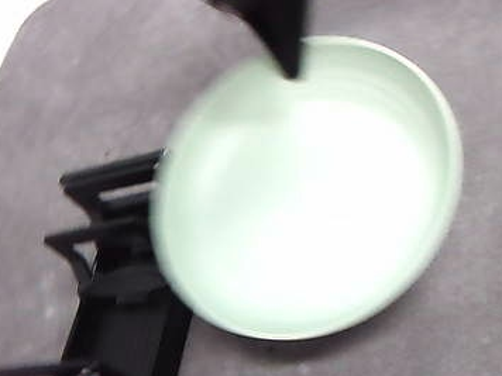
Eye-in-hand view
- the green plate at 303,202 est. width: 21.3 centimeters
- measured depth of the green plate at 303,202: 45.9 centimeters
